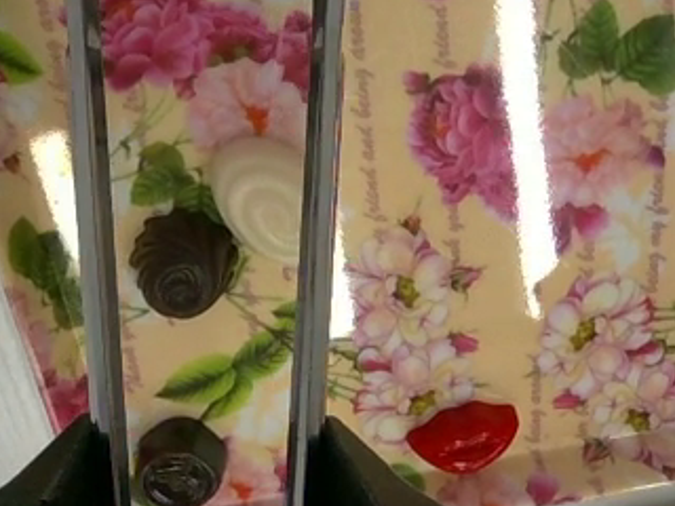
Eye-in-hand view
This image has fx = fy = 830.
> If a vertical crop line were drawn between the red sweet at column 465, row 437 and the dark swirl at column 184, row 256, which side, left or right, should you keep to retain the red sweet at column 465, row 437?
right
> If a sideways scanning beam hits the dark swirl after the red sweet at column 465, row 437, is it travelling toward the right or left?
left
